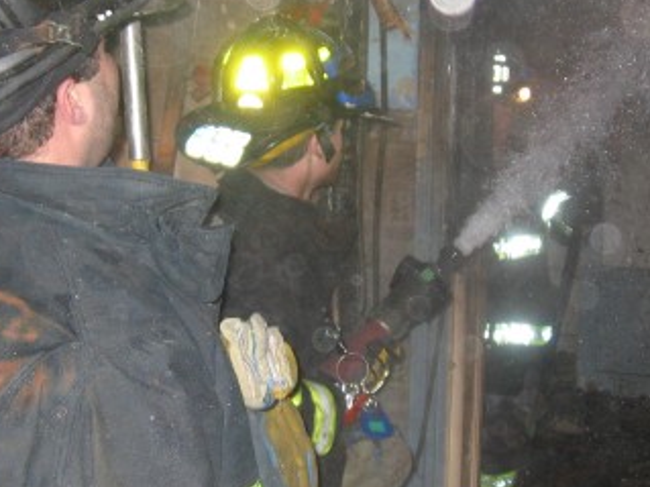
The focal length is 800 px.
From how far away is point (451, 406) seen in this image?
15.8 feet

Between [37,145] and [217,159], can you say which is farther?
[217,159]

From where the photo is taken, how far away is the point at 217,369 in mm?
1635

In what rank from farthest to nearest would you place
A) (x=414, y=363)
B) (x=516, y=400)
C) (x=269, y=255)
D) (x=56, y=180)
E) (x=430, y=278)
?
(x=516, y=400)
(x=414, y=363)
(x=430, y=278)
(x=269, y=255)
(x=56, y=180)

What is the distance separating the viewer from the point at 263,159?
3457mm

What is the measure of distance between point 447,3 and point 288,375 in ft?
10.9

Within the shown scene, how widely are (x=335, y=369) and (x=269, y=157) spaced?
95 cm

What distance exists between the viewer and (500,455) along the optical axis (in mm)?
7112

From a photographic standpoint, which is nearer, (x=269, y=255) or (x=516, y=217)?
(x=269, y=255)

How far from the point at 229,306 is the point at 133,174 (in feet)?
5.11

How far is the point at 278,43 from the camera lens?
3.61 meters

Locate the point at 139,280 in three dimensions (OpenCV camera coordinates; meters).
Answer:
(-0.36, 0.07, 1.54)

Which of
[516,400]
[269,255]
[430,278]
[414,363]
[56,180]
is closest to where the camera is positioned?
[56,180]

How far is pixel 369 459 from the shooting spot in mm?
3466

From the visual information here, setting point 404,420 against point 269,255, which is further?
point 404,420

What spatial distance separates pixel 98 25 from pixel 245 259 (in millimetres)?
1511

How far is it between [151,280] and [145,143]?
36.8 inches

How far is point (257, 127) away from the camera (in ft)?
11.2

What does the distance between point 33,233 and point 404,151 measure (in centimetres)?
348

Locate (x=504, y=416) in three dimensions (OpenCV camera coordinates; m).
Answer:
(1.79, 1.73, 7.95)

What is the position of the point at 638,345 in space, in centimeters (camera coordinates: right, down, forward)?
(355, 115, 901)

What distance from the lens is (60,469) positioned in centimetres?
133

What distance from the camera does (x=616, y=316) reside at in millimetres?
9087
